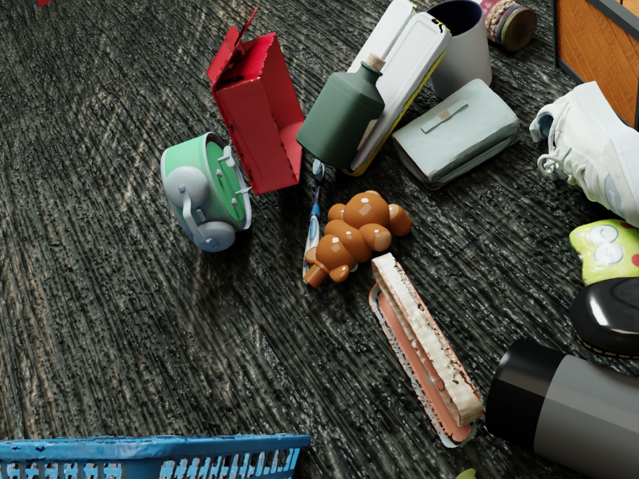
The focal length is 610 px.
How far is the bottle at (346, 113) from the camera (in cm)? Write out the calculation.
Edges: (376, 57), (318, 160)
Actual size: about 13.7 cm
Apparent size = sqrt((376 - 318)^2 + (160 - 57)^2) = 118 px
Depth = focal length * actual size / apparent size = 610 * 13.7 / 118 = 70.8 cm
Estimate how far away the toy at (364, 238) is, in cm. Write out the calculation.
Edges: (303, 279), (402, 208)
Actual size: about 13.2 cm
Apparent size = sqrt((402 - 303)^2 + (279 - 208)^2) = 122 px
Depth = focal length * actual size / apparent size = 610 * 13.2 / 122 = 66.0 cm
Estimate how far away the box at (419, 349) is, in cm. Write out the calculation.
Edges: (374, 258), (472, 438)
Actual size: about 18.7 cm
Apparent size = sqrt((472 - 374)^2 + (438 - 258)^2) = 205 px
Depth = focal length * actual size / apparent size = 610 * 18.7 / 205 = 55.6 cm
